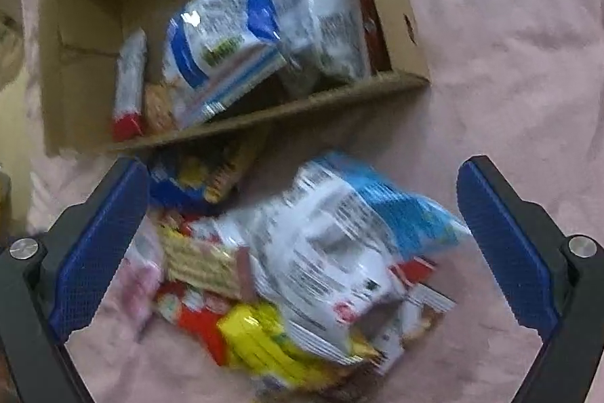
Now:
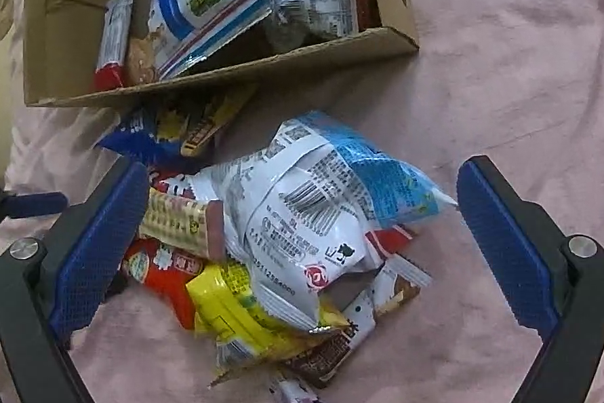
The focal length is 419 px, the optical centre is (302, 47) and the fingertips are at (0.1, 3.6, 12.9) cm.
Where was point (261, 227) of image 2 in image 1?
[289, 269]
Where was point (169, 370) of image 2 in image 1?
out of view
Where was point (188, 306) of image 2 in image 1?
[221, 344]
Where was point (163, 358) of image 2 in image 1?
[197, 393]
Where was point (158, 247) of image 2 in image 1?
[188, 289]
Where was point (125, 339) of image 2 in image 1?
[159, 376]
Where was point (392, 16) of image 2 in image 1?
[401, 54]
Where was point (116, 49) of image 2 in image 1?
[133, 96]
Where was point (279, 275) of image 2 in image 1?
[309, 313]
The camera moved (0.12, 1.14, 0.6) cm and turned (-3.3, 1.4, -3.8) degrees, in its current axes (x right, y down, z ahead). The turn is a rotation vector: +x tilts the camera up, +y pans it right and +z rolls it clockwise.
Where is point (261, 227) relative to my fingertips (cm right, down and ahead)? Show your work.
In image 1: (289, 269)
Lens distortion: too large to triangulate
Depth by eye ≈ 16.6 cm
Right of the camera ≈ -1.7 cm
Down from the camera ≈ 7.6 cm
Offset = (right, down, depth) - fingertips = (-1.7, 7.6, 16.6) - (0.1, 3.6, 12.9) = (-1.8, 4.0, 3.7) cm
Between the fingers? no
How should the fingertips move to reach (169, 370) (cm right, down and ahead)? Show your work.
In image 1: out of view, so can't triangulate
Depth by eye ≈ 20.3 cm
Right of the camera ≈ -8.7 cm
Down from the camera ≈ 21.1 cm
Offset = (right, down, depth) - fingertips = (-8.7, 21.1, 20.3) - (0.1, 3.6, 12.9) = (-8.8, 17.5, 7.4) cm
Between the fingers? no
